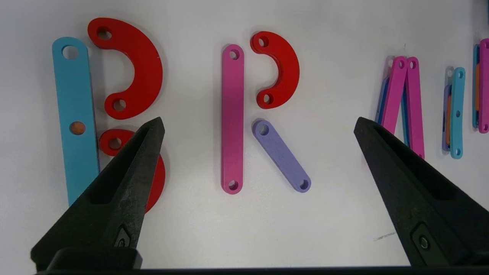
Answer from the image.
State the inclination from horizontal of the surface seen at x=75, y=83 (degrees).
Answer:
0
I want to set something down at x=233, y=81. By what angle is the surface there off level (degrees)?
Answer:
3
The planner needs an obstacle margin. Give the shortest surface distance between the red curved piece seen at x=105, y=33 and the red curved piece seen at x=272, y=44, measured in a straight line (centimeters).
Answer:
7.9
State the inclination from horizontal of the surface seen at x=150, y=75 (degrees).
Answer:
0
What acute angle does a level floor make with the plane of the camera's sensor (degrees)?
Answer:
22
